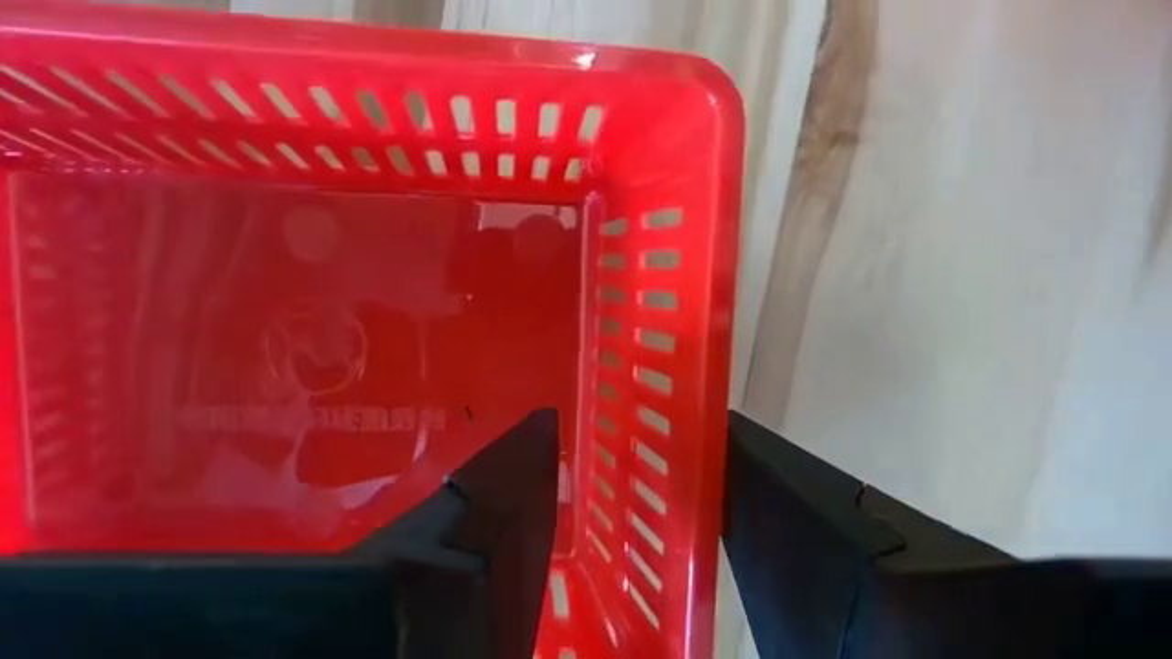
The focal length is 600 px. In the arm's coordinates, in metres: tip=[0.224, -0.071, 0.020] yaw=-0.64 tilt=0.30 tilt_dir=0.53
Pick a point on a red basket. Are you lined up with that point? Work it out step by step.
Red basket: pixel (372, 235)
Spot straight below the gripper: (645, 438)
Offset right in the picture ≈ -0.055 m
Offset up in the picture ≈ 0.040 m
Picture right, in the arm's axes = (cos(yaw), sin(yaw)) = (cos(-0.64), sin(-0.64)) = (0.802, -0.597)
Picture up, in the arm's axes = (-sin(yaw), cos(yaw)) = (0.597, 0.802)
Move = offset right · picture right + offset up · picture up = -0.055 · (0.802, -0.597) + 0.040 · (0.597, 0.802) = (-0.020, 0.065) m
Goal = tip + move = (0.224, -0.071) + (-0.020, 0.065) = (0.204, -0.006) m
Length of the move = √((-0.020)² + 0.065²) = 0.068 m
Lined up (within 0.02 m)? 0.068 ≥ 0.02, so no
